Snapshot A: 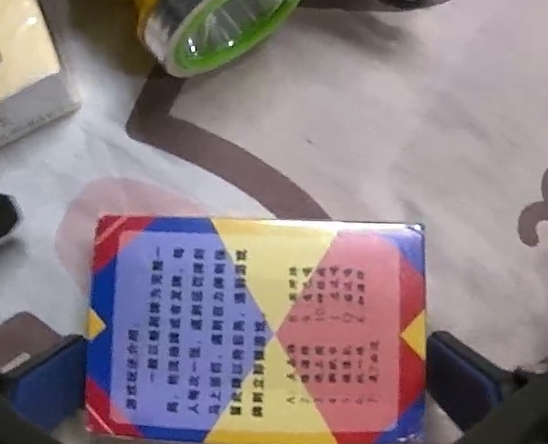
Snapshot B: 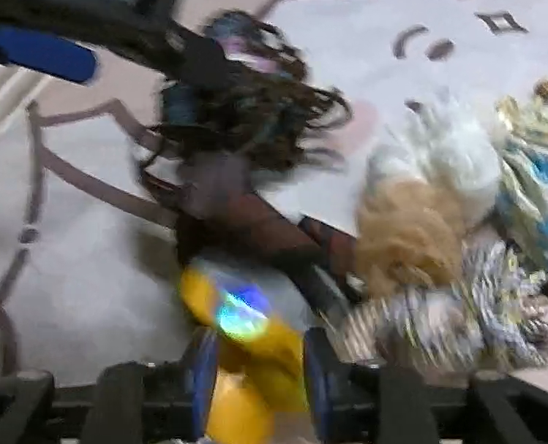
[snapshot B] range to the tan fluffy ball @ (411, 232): 8.6 inches
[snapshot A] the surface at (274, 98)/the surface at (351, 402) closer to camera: the surface at (351, 402)
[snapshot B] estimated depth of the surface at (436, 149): 9.1 inches
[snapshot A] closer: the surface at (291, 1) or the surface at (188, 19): the surface at (188, 19)
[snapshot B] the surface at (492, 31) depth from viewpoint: 12.8 inches
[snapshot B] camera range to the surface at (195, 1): 16.5 inches
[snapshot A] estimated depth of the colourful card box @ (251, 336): 4.8 inches
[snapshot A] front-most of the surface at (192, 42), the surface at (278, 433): the surface at (278, 433)
